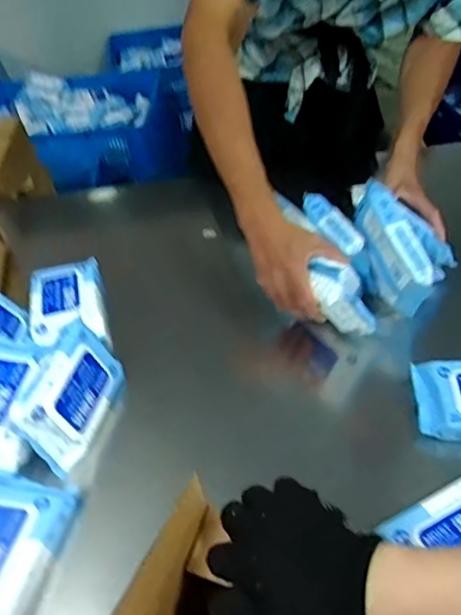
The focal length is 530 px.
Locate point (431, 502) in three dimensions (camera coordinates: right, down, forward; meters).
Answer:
(0.209, 0.202, 0.532)

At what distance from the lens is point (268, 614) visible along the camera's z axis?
34.8 cm

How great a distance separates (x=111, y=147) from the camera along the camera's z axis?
6.231ft

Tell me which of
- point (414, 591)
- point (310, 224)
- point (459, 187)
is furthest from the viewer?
point (459, 187)

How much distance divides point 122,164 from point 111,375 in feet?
4.431

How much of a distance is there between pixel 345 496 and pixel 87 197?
3.432 feet

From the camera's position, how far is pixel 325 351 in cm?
79.6

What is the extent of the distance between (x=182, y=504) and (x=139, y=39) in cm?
230.1

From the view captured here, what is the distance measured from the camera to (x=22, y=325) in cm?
79.1

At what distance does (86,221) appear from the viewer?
150.8 cm

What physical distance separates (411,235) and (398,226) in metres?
0.022

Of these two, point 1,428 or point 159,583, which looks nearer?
point 159,583

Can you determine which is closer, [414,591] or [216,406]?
[414,591]

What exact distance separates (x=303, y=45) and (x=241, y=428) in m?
0.962

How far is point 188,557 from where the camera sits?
16.27 inches

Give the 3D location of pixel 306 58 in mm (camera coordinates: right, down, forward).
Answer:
(128, -413, 902)

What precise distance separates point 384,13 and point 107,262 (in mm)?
955

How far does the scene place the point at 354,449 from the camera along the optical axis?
1264 millimetres

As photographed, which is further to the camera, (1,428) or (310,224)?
(310,224)

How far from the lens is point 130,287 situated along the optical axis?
59.74 inches

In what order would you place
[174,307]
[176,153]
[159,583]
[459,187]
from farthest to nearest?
[176,153] → [174,307] → [459,187] → [159,583]

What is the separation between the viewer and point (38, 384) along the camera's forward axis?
2.057 ft

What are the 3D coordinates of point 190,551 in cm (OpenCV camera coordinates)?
(-3.2, 19.5, 41.4)
